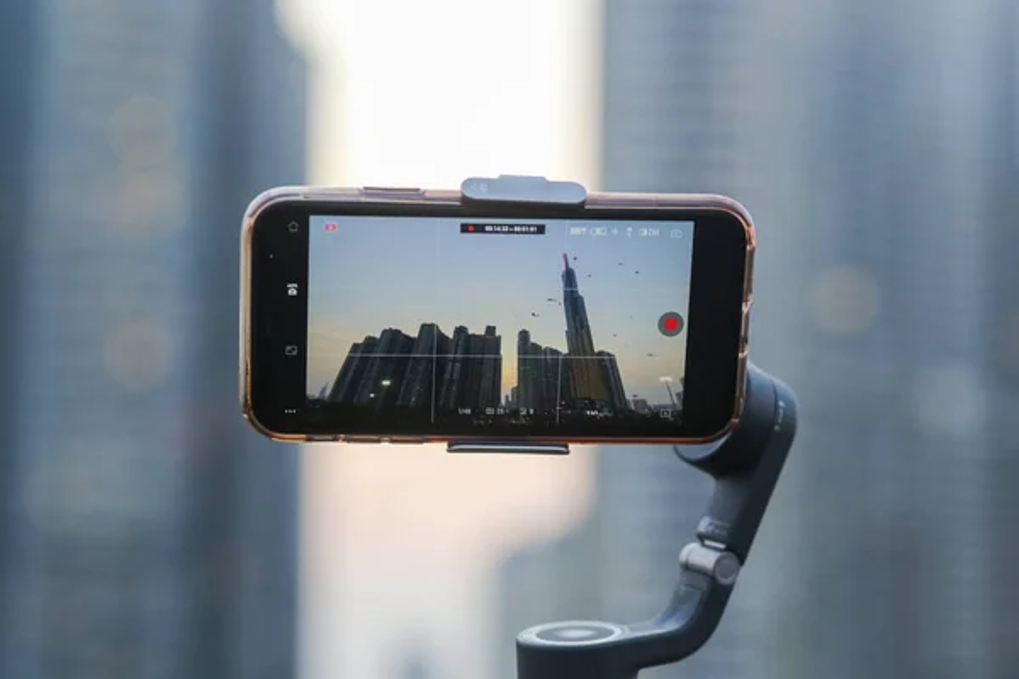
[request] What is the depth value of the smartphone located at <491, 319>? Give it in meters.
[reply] 0.419 m
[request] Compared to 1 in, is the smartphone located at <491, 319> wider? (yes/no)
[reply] yes
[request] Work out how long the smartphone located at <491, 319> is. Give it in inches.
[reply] 6.1 in
